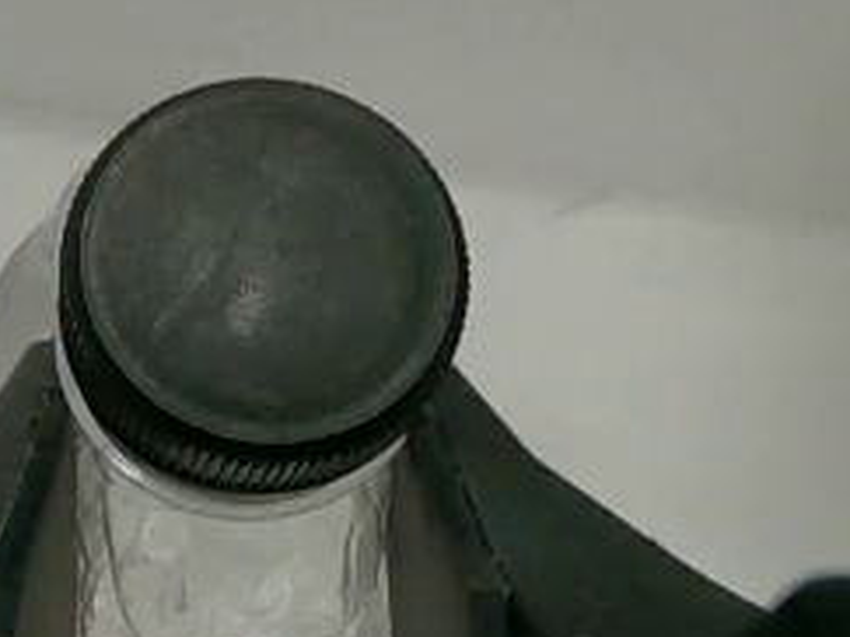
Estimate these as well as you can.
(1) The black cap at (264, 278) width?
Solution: 1.1 inches.
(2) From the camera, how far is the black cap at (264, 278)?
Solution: 3.8 inches.
